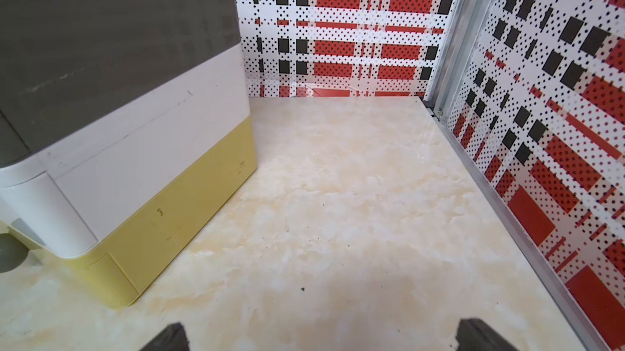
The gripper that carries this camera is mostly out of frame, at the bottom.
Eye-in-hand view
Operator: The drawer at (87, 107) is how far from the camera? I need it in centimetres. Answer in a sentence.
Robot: It's 16.1 cm away.
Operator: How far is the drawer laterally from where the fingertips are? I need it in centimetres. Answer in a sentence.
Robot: It's 13.4 cm left.
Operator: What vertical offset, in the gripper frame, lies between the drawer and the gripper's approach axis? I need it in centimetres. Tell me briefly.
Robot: About 5.1 cm up.
